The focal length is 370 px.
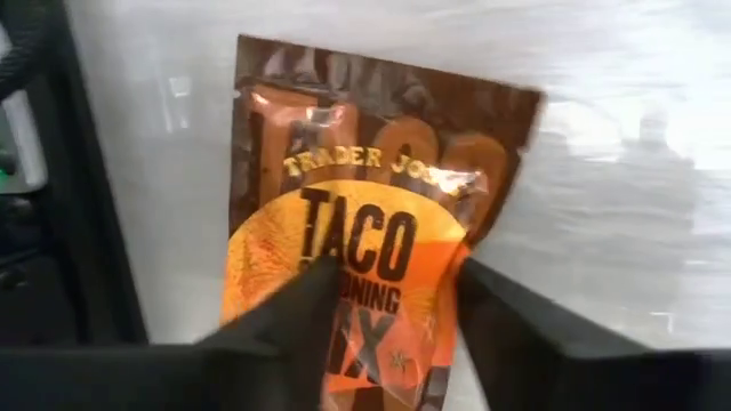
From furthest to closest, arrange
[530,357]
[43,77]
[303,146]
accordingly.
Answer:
1. [43,77]
2. [303,146]
3. [530,357]

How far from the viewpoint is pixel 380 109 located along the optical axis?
85 mm

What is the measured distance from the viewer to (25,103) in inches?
4.34

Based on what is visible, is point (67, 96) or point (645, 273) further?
point (67, 96)

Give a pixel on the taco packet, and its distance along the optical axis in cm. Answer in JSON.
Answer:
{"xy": [355, 247], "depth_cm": 9.1}

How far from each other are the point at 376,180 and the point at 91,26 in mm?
96

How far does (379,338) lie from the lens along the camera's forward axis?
0.306 ft

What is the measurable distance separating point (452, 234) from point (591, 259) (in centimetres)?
3.9

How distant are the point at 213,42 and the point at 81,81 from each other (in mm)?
49

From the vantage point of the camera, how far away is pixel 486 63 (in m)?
0.087

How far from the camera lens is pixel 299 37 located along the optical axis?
0.312 ft

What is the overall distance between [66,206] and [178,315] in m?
0.050

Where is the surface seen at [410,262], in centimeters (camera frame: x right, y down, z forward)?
(1.0, 1.3, 8.9)

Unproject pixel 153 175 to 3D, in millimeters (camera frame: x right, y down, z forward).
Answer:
(-68, -11, 116)

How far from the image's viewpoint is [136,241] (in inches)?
4.90

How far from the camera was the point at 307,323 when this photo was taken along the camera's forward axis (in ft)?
0.218

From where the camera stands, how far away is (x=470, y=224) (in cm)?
8.8

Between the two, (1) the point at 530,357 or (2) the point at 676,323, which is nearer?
(1) the point at 530,357
